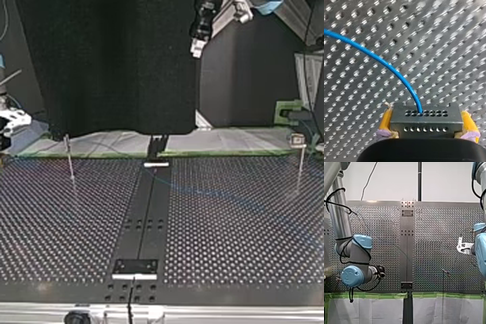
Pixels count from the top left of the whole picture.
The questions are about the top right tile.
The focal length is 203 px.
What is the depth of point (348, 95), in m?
0.32
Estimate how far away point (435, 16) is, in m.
0.25
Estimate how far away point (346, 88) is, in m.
0.31
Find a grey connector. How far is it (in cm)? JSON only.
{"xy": [425, 122], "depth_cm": 11.4}
